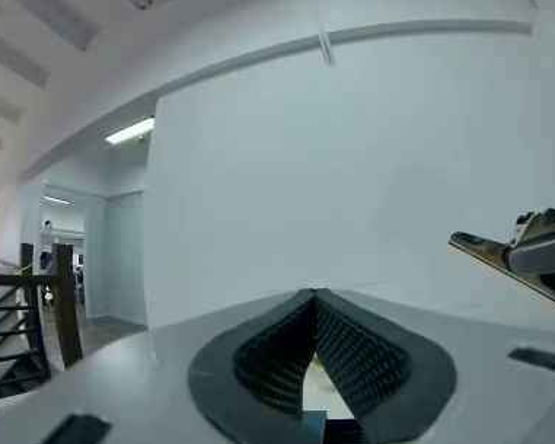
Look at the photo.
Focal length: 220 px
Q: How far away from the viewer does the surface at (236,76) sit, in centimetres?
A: 99
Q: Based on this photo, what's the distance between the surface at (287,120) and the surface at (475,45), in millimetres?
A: 1044
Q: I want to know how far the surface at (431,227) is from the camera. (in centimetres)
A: 66
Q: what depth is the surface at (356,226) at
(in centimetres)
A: 75
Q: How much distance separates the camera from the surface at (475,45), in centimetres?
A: 59
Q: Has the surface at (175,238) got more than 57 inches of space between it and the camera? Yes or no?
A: No
